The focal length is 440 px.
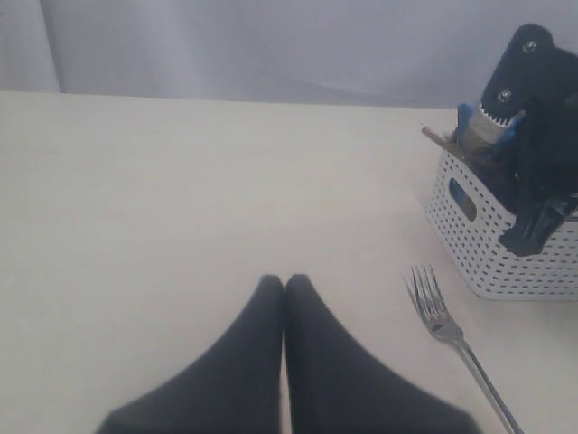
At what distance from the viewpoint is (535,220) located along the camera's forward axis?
0.974 ft

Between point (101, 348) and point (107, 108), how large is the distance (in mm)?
376

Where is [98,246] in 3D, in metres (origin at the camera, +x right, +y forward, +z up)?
(-0.159, 0.378, -0.042)

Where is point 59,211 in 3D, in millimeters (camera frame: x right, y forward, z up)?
(-208, 409, -13)

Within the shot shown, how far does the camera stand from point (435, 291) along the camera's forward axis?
0.375 m

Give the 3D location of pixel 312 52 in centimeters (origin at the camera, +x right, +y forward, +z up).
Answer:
(4.1, 73.8, 23.8)

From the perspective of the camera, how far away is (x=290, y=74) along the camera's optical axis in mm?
756

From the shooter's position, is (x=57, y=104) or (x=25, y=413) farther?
(x=57, y=104)

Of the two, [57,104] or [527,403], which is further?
[57,104]

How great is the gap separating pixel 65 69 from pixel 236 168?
39.0 cm

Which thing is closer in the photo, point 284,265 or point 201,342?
point 201,342

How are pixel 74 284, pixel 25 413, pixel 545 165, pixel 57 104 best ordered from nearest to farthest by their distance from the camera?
pixel 25 413 → pixel 545 165 → pixel 74 284 → pixel 57 104

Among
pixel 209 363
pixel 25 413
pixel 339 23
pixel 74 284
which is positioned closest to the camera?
pixel 209 363

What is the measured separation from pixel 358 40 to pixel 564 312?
1.705 ft

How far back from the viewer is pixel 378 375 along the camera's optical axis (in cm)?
7.0

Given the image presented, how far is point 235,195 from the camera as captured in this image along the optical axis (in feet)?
1.507

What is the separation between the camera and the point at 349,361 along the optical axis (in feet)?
0.242

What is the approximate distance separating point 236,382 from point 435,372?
0.286 m

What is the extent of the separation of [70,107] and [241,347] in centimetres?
58.5

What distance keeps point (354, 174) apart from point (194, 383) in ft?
1.527

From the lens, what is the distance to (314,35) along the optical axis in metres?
0.721

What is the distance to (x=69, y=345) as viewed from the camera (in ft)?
0.979

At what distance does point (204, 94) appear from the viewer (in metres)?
0.759
